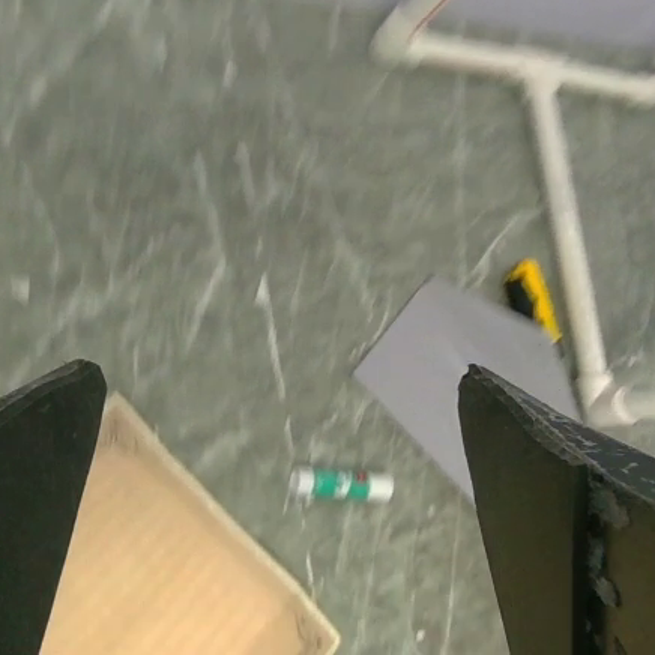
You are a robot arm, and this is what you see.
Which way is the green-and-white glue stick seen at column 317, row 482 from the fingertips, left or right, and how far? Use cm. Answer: 1.4 centimeters right
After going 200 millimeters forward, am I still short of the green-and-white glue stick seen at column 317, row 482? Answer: no
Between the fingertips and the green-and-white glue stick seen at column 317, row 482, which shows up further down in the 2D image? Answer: the green-and-white glue stick seen at column 317, row 482
